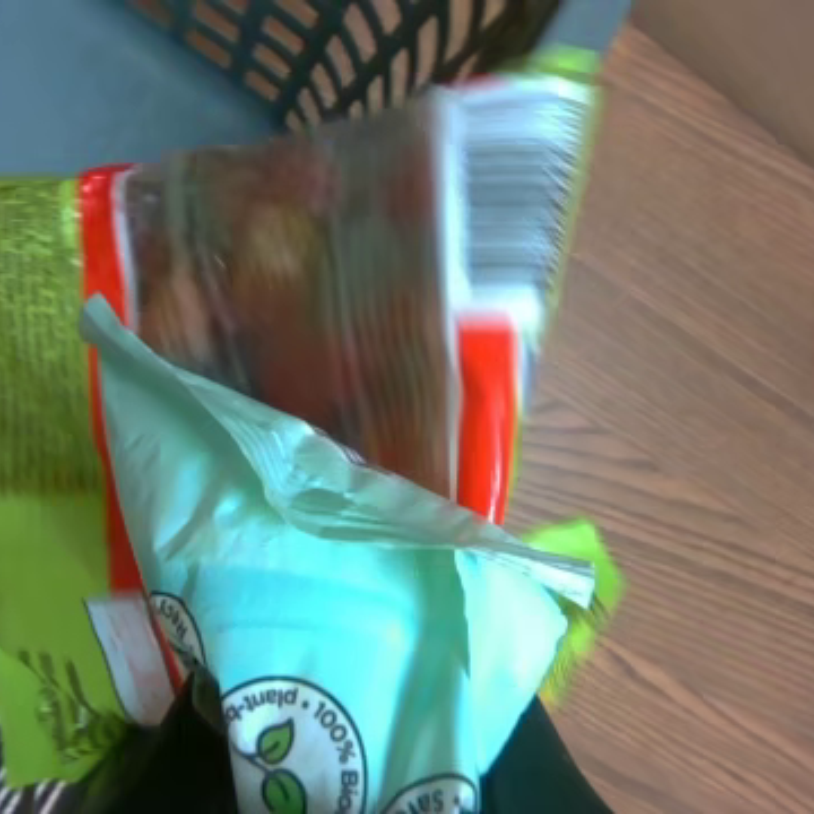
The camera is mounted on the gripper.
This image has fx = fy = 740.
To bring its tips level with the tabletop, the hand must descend 13.4 in.
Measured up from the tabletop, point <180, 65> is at 1.4 in.
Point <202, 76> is 1.4 in above the tabletop.
